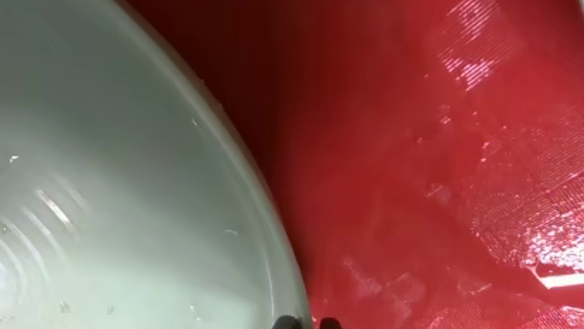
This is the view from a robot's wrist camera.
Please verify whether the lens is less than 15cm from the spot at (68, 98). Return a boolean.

true

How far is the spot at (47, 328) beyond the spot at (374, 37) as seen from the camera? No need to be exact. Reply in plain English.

Something like 4cm.

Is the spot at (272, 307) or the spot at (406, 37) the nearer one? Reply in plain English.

The spot at (406, 37) is closest.

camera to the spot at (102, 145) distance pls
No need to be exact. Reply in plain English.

Looks like 10cm.

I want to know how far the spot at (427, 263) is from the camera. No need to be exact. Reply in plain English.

Depth: 10cm.

